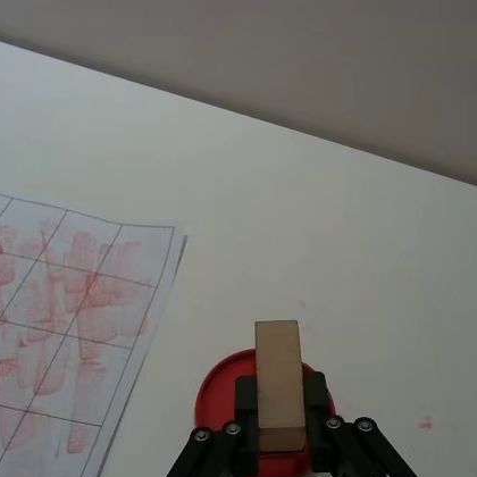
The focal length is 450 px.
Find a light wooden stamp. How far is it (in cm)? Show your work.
Position in the image: (279, 381)
Opposite edges: (276, 320), (282, 452)
Size in pixels = sqrt((282 - 276)^2 + (452 - 320)^2) = 132 px
Real size: about 5.0 cm
Distance from the camera = focal length * real size / size in pixels = 450 * 5.0 / 132 = 17.0 cm
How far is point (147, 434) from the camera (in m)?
0.20
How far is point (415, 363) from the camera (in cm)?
24.0
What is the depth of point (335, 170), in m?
0.32
